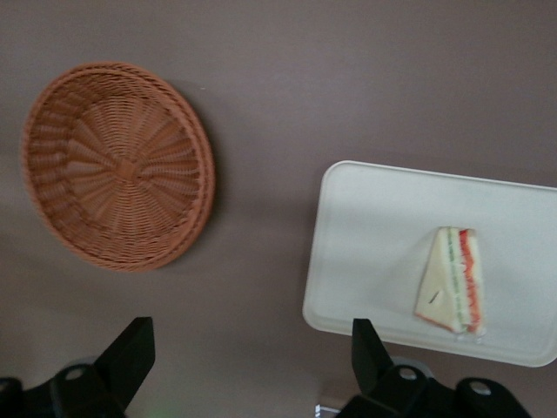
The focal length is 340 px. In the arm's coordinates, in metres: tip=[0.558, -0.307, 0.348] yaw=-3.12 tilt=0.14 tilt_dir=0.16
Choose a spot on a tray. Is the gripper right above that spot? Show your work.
Tray: at (381, 213)
Going straight down, the gripper lands at: (303, 205)
Gap right in the picture: about 0.113 m
Gap up in the picture: about -0.010 m
Picture right, in the arm's axes = (cos(yaw), sin(yaw)) = (cos(-3.12), sin(-3.12)) = (-1.000, -0.022)
Picture up, in the arm's axes = (-sin(yaw), cos(yaw)) = (0.022, -1.000)
Move = gap right * picture right + gap up * picture up = 0.113 * (-1.000, -0.022) + (-0.010) * (0.022, -1.000) = (-0.113, 0.008) m
Target = tip + move = (0.558, -0.307) + (-0.113, 0.008) = (0.445, -0.299) m
Distance to move = sqrt((-0.113)^2 + 0.008^2) = 0.113 m
Lined up (within 0.02 m)? 0.113 >= 0.02, so no
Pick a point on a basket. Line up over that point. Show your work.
Basket: at (118, 165)
Going straight down, the gripper lands at: (303, 205)
Gap right in the picture: about -0.281 m
Gap up in the picture: about 0.062 m
Picture right, in the arm's axes = (cos(yaw), sin(yaw)) = (cos(-3.12), sin(-3.12)) = (-1.000, -0.022)
Picture up, in the arm's axes = (-sin(yaw), cos(yaw)) = (0.022, -1.000)
Move = gap right * picture right + gap up * picture up = -0.281 * (-1.000, -0.022) + 0.062 * (0.022, -1.000) = (0.282, -0.056) m
Target = tip + move = (0.558, -0.307) + (0.282, -0.056) = (0.840, -0.363) m
Distance to move = sqrt(0.282^2 + (-0.056)^2) = 0.288 m
Already lined up (within 0.02 m)? 0.288 >= 0.02, so no
